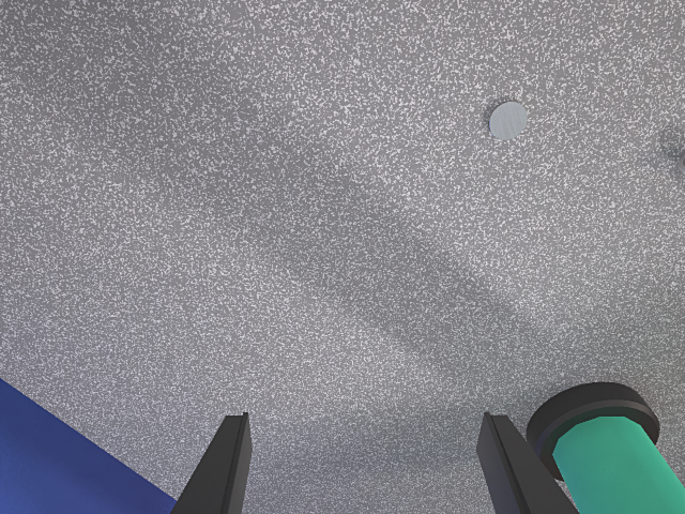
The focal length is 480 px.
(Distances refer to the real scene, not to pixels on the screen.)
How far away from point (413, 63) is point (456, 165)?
0.190 ft

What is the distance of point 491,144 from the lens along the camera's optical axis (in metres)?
0.25

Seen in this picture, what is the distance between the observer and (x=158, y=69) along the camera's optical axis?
0.742 ft

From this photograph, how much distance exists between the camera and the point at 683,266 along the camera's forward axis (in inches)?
11.50

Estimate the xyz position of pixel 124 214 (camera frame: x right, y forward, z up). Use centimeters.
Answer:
(-12.0, 26.3, 2.3)

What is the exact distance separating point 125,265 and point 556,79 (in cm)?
25.4

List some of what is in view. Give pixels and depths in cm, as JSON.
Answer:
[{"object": "coin", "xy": [507, 120], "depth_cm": 24.2}]

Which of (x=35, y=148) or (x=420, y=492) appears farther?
(x=420, y=492)

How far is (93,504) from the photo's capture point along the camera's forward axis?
1.618 feet

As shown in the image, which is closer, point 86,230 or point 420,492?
point 86,230

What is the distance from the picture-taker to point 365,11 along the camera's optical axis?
21.7 cm

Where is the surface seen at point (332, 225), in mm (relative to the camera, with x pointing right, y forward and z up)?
(-6, 270, 18)

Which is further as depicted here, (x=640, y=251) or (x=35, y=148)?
(x=640, y=251)

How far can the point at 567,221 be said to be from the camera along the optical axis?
0.27 m

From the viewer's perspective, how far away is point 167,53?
22.3 centimetres

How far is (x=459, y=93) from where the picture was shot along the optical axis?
0.24 m

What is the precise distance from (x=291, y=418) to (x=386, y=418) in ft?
0.23

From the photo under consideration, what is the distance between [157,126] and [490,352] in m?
0.25
